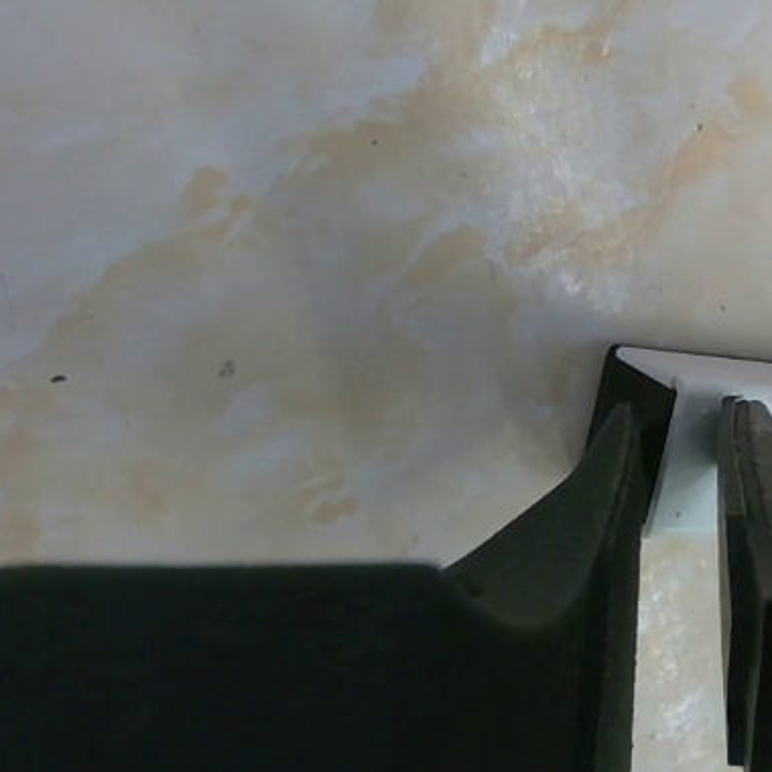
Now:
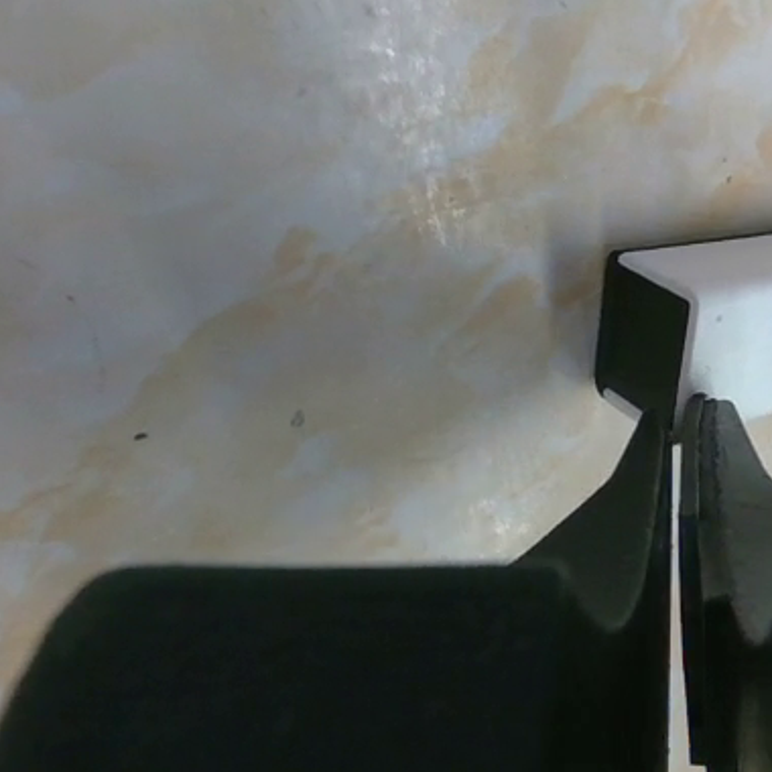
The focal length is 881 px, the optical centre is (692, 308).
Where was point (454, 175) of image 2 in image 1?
[374, 117]
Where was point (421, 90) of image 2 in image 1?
[327, 29]
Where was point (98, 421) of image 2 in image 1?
[12, 361]
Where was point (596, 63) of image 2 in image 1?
[524, 1]
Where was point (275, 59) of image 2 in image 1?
out of view
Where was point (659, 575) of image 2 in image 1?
on the gripper
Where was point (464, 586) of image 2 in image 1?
on the gripper
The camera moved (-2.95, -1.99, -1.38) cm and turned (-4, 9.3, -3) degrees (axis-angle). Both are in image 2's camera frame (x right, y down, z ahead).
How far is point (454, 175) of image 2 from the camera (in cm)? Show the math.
In image 1: (374, 117)
Lens distortion: small
Corrected for the turn = (374, 117) rotated by (4, -9.3, 3) degrees = (206, 12)
Shift in x = 206 - 454 = -248 px
Pixels from centre = 206 - 692 = -486 px
Depth = (focal length · move right - pixels from centre · move ahead) / shift = (881 · (-2.95) - (-486) · (-1.38)) / (-248) = (-2598.95 - 670.68) / (-248) = -3269.63 / (-248) = 13.2 cm
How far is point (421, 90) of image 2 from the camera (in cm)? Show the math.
In image 1: (327, 29)
Lens distortion: small
Corrected for the turn = (327, 29) rotated by (4, -9.3, 3) degrees = (152, -93)
Shift in x = 152 - 421 = -269 px
Pixels from centre = 152 - 692 = -540 px
Depth = (focal length · move right - pixels from centre · move ahead) / shift = (881 · (-2.95) - (-540) · (-1.38)) / (-269) = (-2598.95 - 745.2) / (-269) = -3344.15 / (-269) = 12.4 cm
